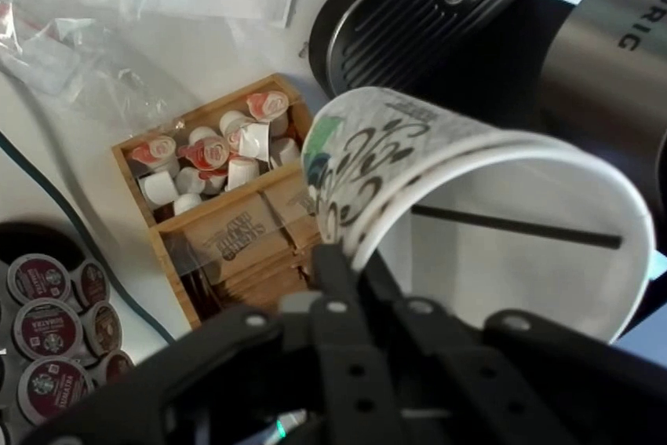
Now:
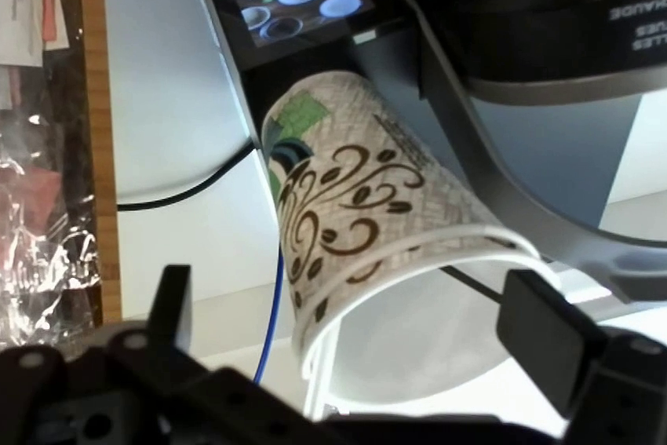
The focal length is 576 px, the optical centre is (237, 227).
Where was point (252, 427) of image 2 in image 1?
on the gripper
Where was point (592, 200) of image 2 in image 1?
out of view
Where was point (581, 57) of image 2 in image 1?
out of view
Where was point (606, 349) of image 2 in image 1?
on the gripper
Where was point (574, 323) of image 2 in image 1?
on the gripper
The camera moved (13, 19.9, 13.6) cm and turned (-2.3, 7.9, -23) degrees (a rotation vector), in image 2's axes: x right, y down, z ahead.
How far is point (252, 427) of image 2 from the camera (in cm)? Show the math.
Same point in image 1: it moves with the camera, so can't triangulate
Estimated depth ≈ 8.4 cm
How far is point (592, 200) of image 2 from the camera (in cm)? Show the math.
Same point in image 1: out of view, so can't triangulate
Estimated depth ≈ 36.0 cm
